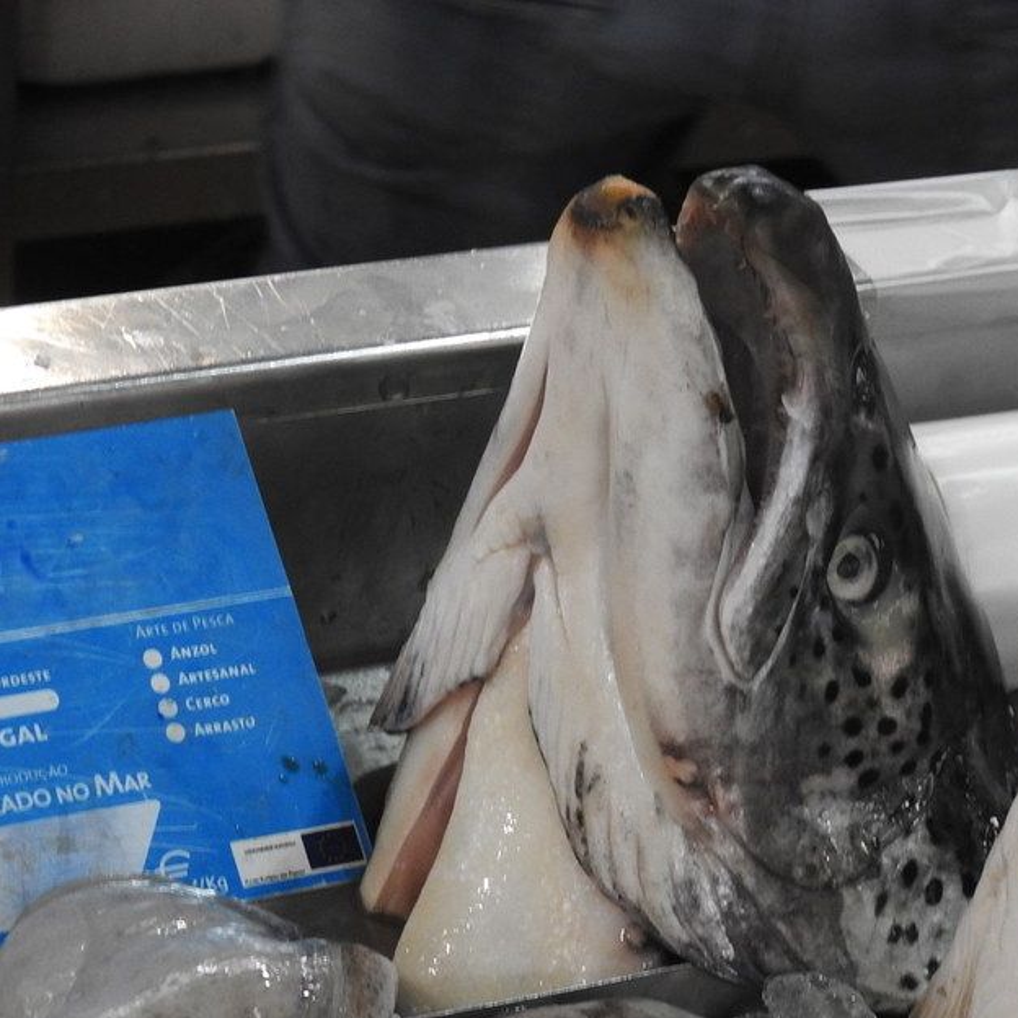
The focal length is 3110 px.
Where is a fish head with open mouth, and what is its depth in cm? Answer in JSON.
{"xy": [837, 604], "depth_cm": 69.9}
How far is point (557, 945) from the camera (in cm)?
72.4
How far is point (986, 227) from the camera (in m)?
0.900
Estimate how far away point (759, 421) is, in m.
0.693
